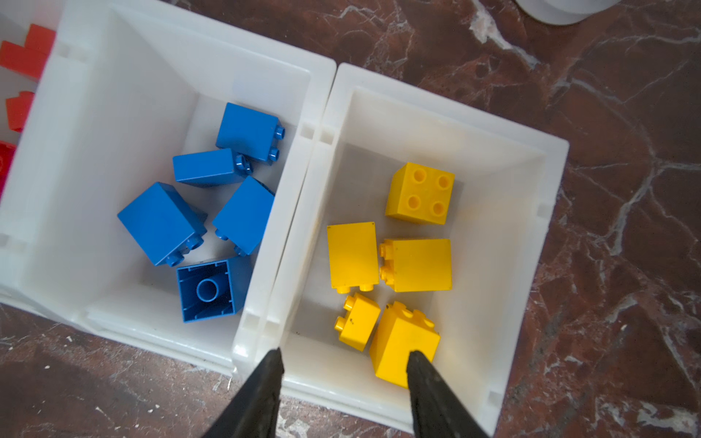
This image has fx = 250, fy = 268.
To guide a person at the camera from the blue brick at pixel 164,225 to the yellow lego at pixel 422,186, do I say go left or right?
Right.
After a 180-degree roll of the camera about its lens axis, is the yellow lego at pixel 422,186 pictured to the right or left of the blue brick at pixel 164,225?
Left.
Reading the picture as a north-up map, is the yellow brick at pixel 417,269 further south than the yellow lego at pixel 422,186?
Yes.
